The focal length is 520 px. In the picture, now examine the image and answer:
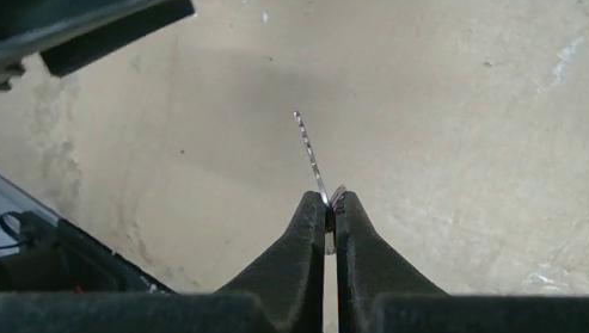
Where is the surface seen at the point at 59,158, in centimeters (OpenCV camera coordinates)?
(-24.0, -0.9, 55.3)

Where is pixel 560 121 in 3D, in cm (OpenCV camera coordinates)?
(12.1, -2.1, 22.5)

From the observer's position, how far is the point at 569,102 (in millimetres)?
221

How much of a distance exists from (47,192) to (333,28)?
16.37 inches

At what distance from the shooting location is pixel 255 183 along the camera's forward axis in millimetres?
362

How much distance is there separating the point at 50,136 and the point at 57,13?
409 mm

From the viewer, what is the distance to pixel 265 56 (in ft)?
1.118

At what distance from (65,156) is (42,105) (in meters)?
0.067

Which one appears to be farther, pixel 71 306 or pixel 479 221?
pixel 479 221

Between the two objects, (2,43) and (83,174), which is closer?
(2,43)

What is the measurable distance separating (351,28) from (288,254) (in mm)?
221

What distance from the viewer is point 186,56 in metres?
0.394

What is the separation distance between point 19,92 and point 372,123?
1.520 feet

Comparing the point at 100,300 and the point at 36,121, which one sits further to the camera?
the point at 36,121

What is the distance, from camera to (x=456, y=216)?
26.5cm

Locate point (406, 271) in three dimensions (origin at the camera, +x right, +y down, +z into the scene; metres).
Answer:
(0.019, 0.018, 0.088)

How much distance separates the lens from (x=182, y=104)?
40.5 centimetres

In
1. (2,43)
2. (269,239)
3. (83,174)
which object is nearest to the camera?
(2,43)

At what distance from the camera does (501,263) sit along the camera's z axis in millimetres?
253

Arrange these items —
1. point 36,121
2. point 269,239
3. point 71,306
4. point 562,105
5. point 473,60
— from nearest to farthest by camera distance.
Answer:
point 71,306 → point 562,105 → point 473,60 → point 269,239 → point 36,121

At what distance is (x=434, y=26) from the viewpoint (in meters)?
0.259

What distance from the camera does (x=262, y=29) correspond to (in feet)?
1.114

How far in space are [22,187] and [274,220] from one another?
40.3 centimetres
